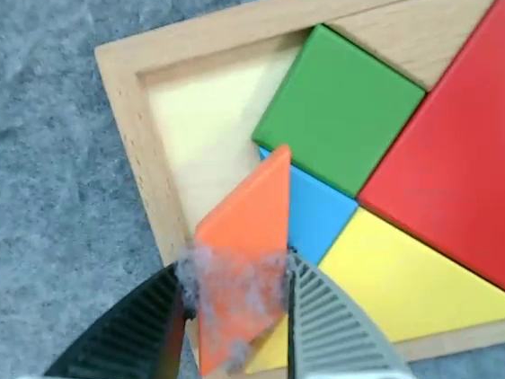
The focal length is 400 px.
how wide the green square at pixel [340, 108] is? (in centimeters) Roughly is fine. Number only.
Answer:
4
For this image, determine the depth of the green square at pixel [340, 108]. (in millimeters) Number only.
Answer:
116
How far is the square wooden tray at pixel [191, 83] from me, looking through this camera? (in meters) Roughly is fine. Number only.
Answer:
0.12
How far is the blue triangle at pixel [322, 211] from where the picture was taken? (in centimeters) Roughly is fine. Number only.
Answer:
12
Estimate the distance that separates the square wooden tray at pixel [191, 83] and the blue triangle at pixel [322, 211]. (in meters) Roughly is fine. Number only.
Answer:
0.06
